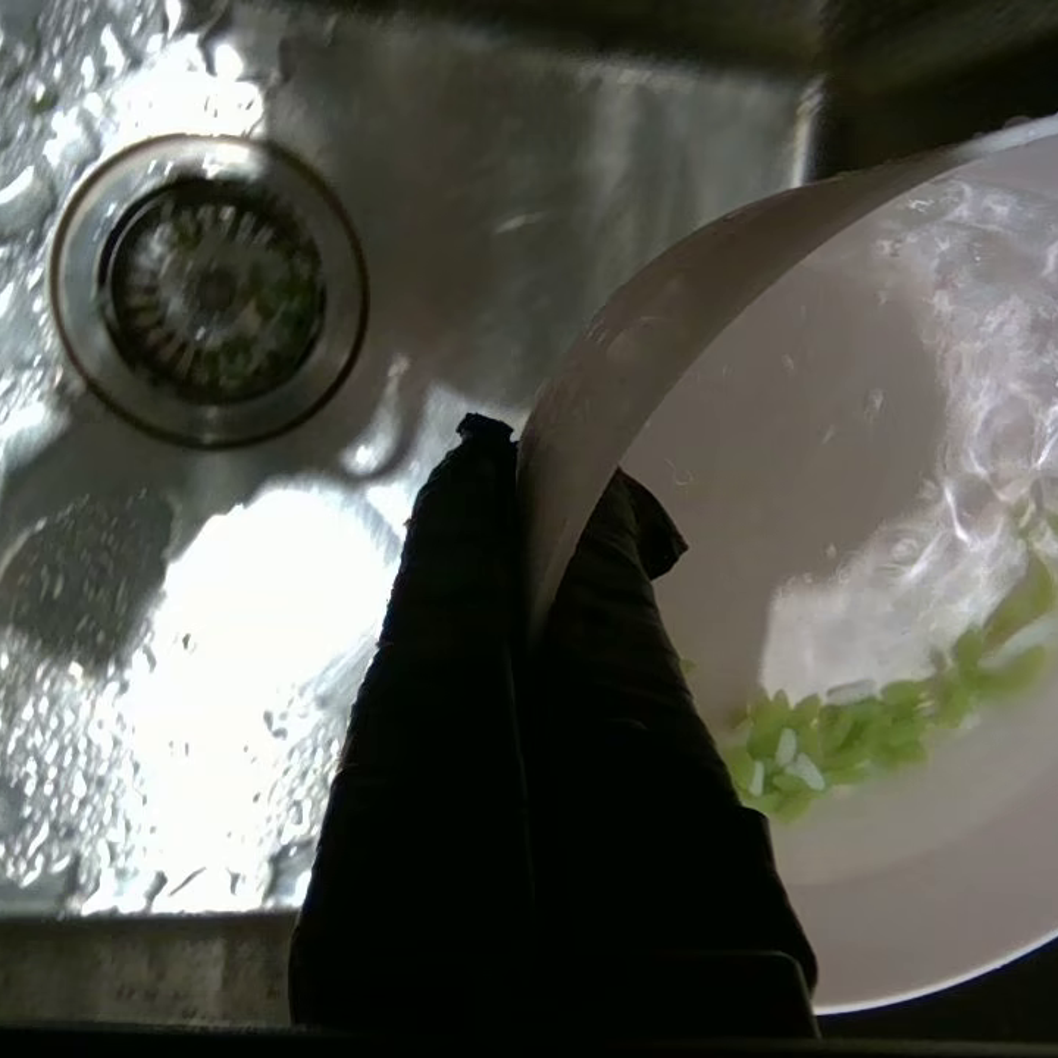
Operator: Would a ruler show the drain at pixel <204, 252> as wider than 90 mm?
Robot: Yes.
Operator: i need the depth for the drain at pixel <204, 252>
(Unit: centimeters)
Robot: 36.1
